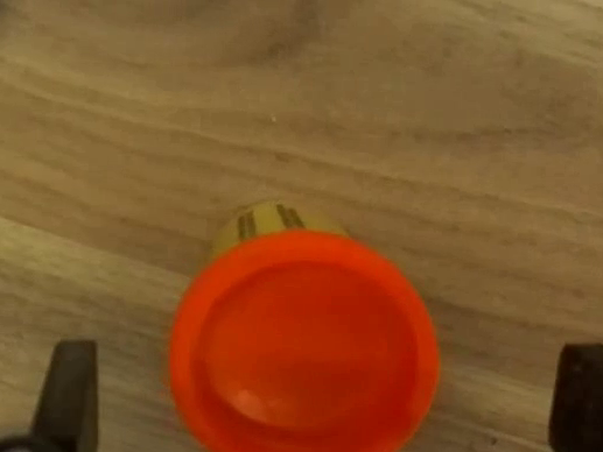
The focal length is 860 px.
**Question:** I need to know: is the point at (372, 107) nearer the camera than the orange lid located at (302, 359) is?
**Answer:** no

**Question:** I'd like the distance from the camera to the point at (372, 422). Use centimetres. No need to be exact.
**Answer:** 17

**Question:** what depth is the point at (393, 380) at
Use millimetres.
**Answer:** 169

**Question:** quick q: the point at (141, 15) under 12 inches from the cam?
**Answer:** yes

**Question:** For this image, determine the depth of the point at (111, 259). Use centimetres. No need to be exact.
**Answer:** 21

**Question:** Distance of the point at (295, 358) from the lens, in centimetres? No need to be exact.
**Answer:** 17

